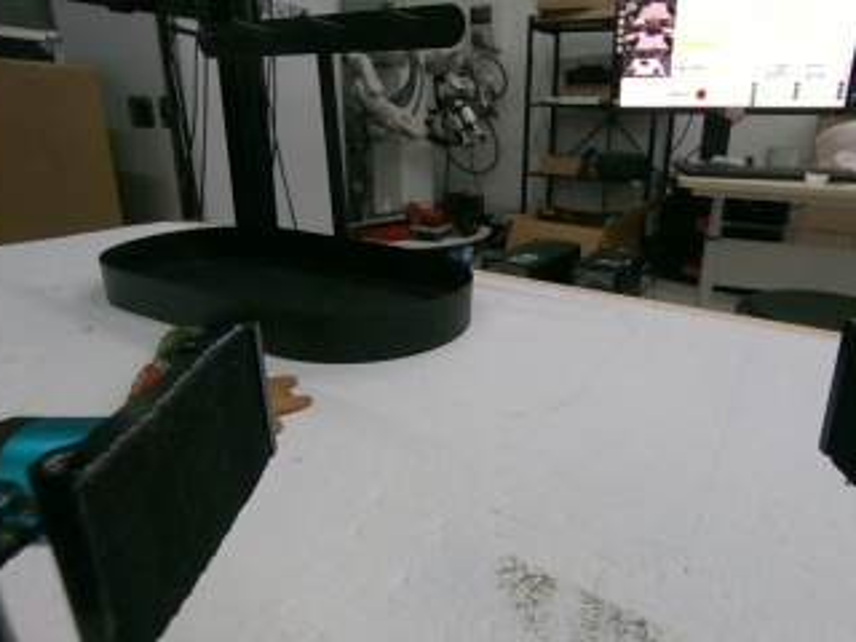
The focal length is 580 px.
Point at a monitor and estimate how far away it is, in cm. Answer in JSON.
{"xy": [715, 54], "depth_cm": 158.4}
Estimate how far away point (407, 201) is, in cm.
363.8
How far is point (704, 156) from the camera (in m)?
1.74
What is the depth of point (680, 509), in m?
0.21
